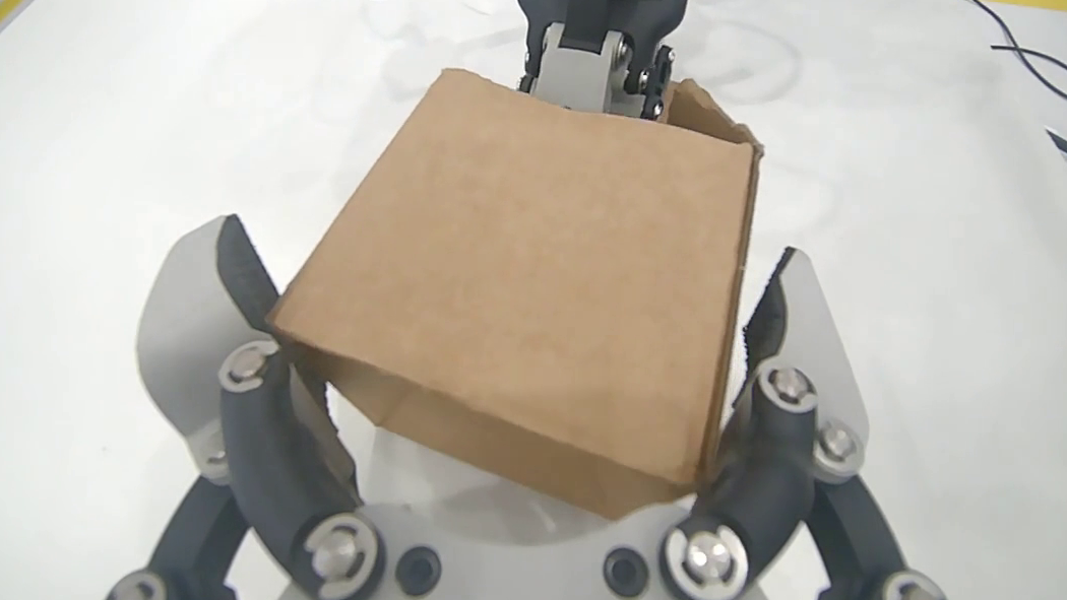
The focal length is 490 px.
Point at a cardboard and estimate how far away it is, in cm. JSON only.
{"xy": [524, 289], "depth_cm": 9.5}
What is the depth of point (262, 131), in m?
0.229
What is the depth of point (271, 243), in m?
0.195
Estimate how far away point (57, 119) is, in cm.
23.3
